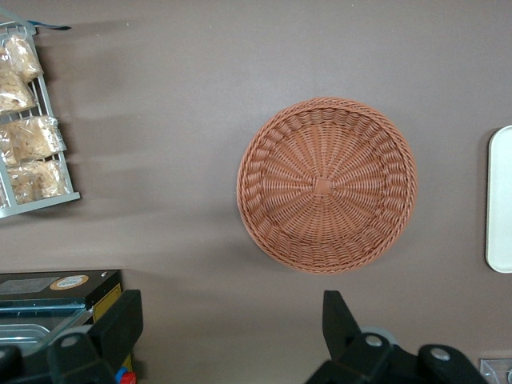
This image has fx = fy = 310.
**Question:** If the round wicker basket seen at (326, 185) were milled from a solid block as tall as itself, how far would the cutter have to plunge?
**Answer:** 4 centimetres

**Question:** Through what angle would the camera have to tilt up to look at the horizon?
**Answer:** 81 deg

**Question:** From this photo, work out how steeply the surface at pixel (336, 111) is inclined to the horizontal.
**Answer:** 64 deg

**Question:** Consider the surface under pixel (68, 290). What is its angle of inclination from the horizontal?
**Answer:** 88 deg

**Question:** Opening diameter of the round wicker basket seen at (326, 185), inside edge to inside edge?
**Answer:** 27 centimetres

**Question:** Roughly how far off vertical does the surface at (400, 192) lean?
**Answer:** 33 deg

